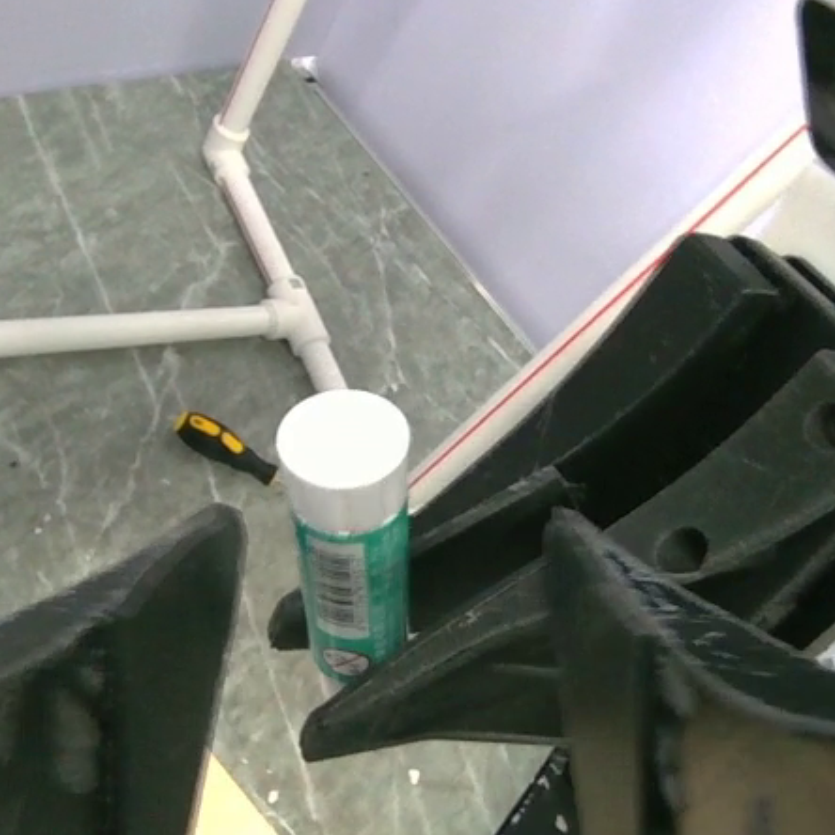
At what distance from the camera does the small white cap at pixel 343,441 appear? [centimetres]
11.8
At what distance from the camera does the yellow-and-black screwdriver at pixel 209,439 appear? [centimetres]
59.6
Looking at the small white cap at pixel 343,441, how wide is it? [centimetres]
1.8
